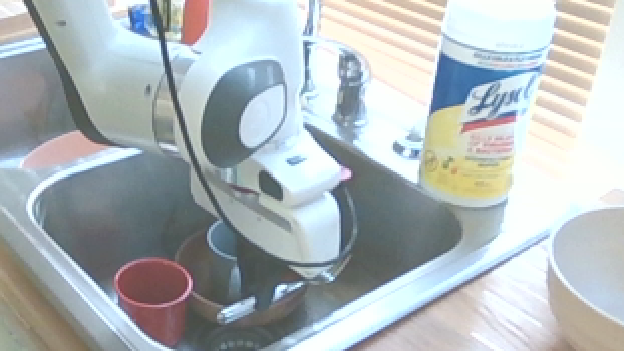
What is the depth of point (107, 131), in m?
0.667
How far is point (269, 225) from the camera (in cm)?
76.3
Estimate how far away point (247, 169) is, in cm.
72.1
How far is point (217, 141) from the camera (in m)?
0.615
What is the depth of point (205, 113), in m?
0.605
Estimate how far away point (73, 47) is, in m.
0.617
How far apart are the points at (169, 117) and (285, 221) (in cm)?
17.6
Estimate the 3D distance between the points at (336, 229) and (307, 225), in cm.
3.5
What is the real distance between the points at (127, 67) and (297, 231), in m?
0.210
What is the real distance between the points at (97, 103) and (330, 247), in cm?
25.0
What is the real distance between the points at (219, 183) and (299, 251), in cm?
13.1
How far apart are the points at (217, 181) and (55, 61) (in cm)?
23.5
